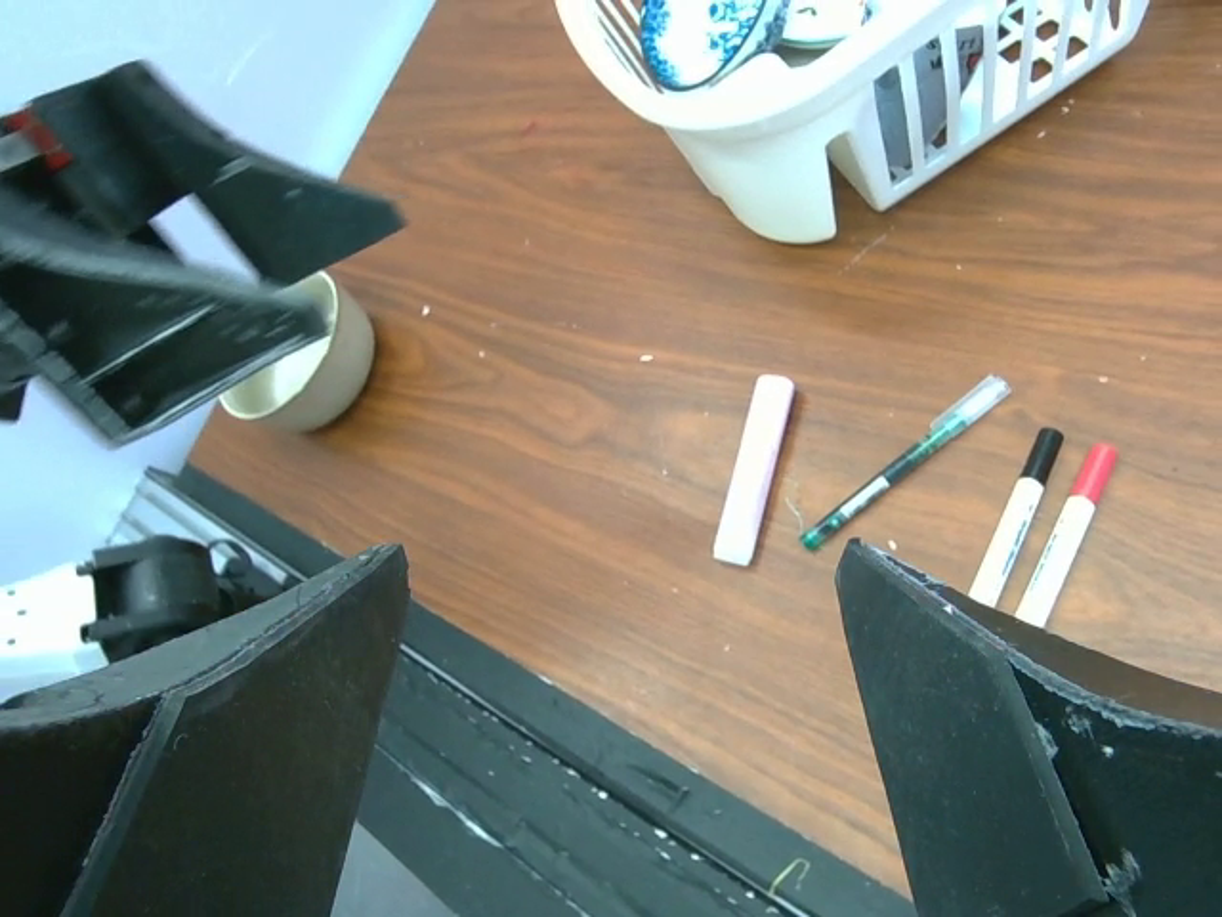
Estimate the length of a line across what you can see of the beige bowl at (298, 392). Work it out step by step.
Real size ≈ 12.5 cm
Edge pixels: (269, 425), (352, 299)
Size in the image = sqrt((352 - 269)^2 + (425 - 299)^2) = 151 px
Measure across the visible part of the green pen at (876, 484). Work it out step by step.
Real size ≈ 14.1 cm
Edge pixels: (804, 544), (1003, 381)
Size in the image = sqrt((1003 - 804)^2 + (544 - 381)^2) = 257 px
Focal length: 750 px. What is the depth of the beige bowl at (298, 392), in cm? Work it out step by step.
Distance from the camera = focal length * real size / size in the image = 750 * 12.5 / 151 = 62.1 cm
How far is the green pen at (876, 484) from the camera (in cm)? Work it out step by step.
Distance from the camera = focal length * real size / size in the image = 750 * 14.1 / 257 = 41.1 cm
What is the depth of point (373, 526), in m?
0.597
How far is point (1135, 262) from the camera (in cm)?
40.4
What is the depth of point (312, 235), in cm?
32.2
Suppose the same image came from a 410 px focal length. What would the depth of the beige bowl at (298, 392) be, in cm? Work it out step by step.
Distance from the camera = focal length * real size / size in the image = 410 * 12.5 / 151 = 33.9 cm
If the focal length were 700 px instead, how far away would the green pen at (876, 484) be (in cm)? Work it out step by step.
Distance from the camera = focal length * real size / size in the image = 700 * 14.1 / 257 = 38.4 cm
